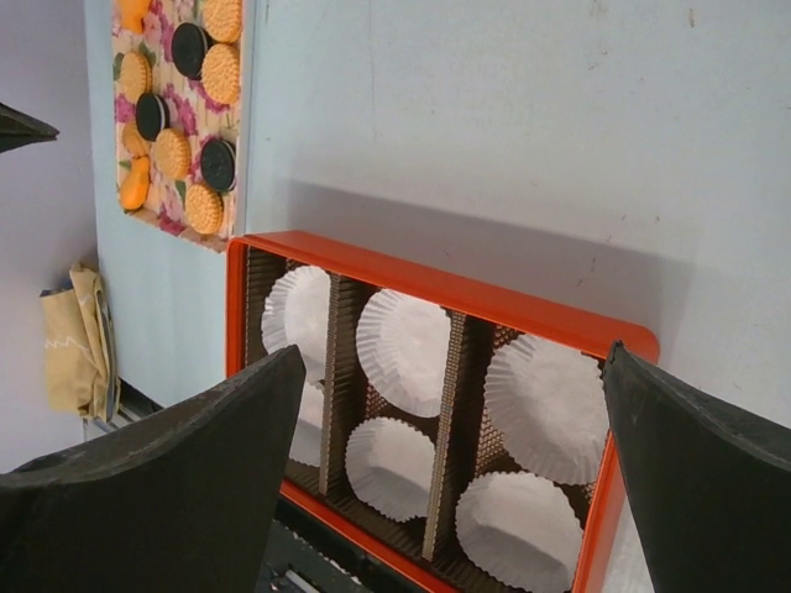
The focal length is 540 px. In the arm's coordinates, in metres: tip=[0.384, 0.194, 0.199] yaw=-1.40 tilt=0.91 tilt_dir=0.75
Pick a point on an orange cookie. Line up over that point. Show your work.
Orange cookie: at (204, 206)
Spot straight below the gripper: (641, 281)
Offset right in the image ≈ -0.398 m
Offset up in the image ≈ 0.040 m
Image right, in the arm's axes = (cos(yaw), sin(yaw)) = (cos(-1.40), sin(-1.40)) = (0.170, -0.985)
Image up, in the arm's axes = (-sin(yaw), cos(yaw)) = (0.985, 0.170)
Move = offset right × image right + offset up × image up = -0.398 × (0.170, -0.985) + 0.040 × (0.985, 0.170) = (-0.028, 0.399) m
Goal = tip + move = (0.384, 0.194) + (-0.028, 0.399) = (0.356, 0.593) m
Length of the move = √((-0.028)² + 0.399²) = 0.400 m
Lined up before the move (within 0.02 m)? 0.400 ≥ 0.02, so no
